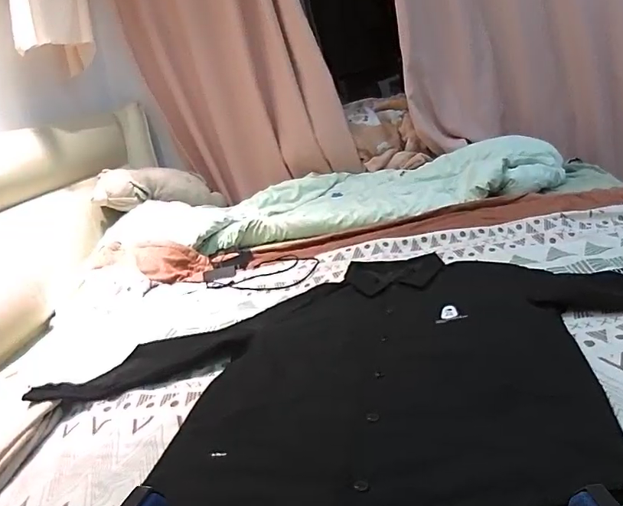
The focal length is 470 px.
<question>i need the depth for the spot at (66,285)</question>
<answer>144 centimetres</answer>
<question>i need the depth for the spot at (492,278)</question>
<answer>78 centimetres</answer>
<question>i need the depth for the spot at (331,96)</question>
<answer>177 centimetres</answer>
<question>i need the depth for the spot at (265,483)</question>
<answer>42 centimetres</answer>
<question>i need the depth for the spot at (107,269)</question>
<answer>133 centimetres</answer>
